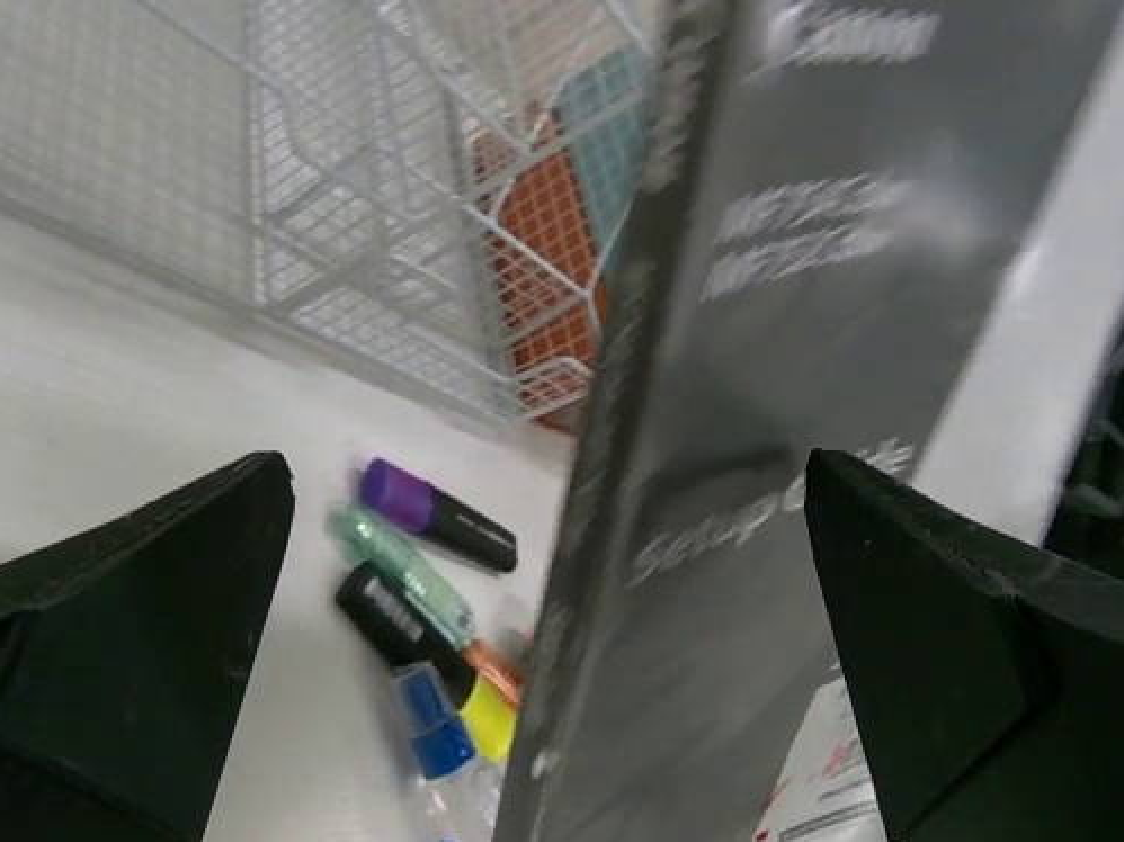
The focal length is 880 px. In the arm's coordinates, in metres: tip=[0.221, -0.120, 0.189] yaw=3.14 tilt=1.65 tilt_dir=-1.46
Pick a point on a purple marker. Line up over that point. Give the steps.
Purple marker: pixel (393, 494)
Spot straight below the gripper: (541, 468)
Error right in the image ≈ 0.116 m (as if seen from straight overhead; perspective puts the point's pixel left of the landing spot)
Error up in the image ≈ 0.153 m (as if seen from straight overhead; perspective puts the point's pixel below the landing spot)
Image right, in the arm's axes = (cos(yaw), sin(yaw)) = (cos(3.14), sin(3.14)) = (-1.000, 0.002)
Image up, in the arm's axes = (-sin(yaw), cos(yaw)) = (-0.002, -1.000)
Move = error right × image right + error up × image up = 0.116 × (-1.000, 0.002) + 0.153 × (-0.002, -1.000) = (-0.116, -0.153) m
Target = tip + move = (0.221, -0.120) + (-0.116, -0.153) = (0.105, -0.273) m
Length of the move = √((-0.116)² + (-0.153)²) = 0.192 m
Lined up before the move (within 0.02 m)? 0.192 ≥ 0.02, so no
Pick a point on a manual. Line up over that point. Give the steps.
Manual: pixel (893, 28)
Spot straight below the gripper: (541, 468)
Error right in the image ≈ -0.033 m (as if seen from straight overhead; perspective puts the point's pixel right of the landing spot)
Error up in the image ≈ 0.007 m
Image right, in the arm's axes = (cos(yaw), sin(yaw)) = (cos(3.14), sin(3.14)) = (-1.000, 0.002)
Image up, in the arm's axes = (-sin(yaw), cos(yaw)) = (-0.002, -1.000)
Move = error right × image right + error up × image up = -0.033 × (-1.000, 0.002) + 0.007 × (-0.002, -1.000) = (0.033, -0.007) m
Target = tip + move = (0.221, -0.120) + (0.033, -0.007) = (0.254, -0.127) m
Length of the move = √(0.033² + (-0.007)²) = 0.034 m
Lined up before the move (within 0.02 m)? 0.034 ≥ 0.02, so no
